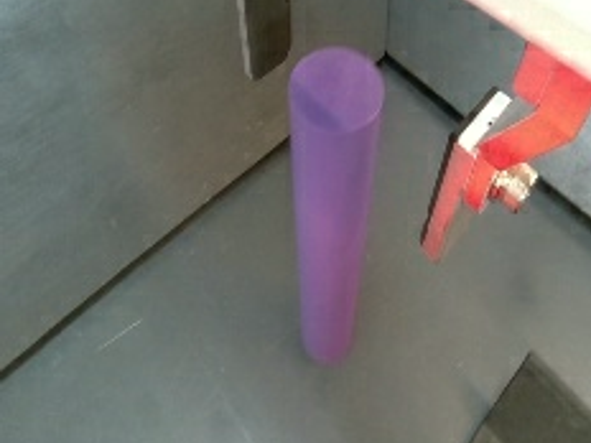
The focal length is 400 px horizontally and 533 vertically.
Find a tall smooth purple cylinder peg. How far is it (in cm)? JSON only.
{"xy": [337, 95], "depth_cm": 13.2}
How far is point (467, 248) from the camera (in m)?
0.285
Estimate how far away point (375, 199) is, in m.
0.304
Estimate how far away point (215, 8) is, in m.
0.286
